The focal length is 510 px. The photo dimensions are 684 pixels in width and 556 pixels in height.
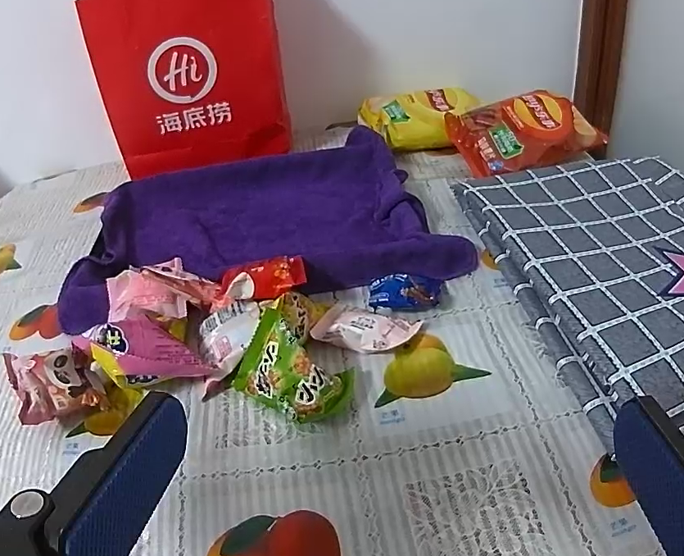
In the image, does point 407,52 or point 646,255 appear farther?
point 407,52

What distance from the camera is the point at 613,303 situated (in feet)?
1.139

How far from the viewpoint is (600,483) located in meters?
0.274

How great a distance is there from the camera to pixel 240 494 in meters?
0.303

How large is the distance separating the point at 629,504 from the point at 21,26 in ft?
2.873

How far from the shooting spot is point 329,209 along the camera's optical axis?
538mm

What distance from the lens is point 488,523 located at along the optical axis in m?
0.269

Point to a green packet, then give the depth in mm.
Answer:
[297,380], 323 mm

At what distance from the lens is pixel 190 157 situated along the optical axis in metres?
0.615

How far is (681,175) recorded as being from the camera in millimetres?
467

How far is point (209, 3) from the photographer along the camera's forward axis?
0.485 meters

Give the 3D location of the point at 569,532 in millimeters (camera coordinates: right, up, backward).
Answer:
(132, -156, -254)

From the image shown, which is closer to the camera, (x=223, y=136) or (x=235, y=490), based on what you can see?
(x=235, y=490)

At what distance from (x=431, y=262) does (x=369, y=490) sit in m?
0.209

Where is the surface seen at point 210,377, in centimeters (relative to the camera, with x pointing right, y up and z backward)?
(-9.9, -7.4, -36.2)

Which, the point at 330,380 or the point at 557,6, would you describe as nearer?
the point at 330,380

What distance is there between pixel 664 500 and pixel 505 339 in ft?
1.022

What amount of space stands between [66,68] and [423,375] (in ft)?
2.128
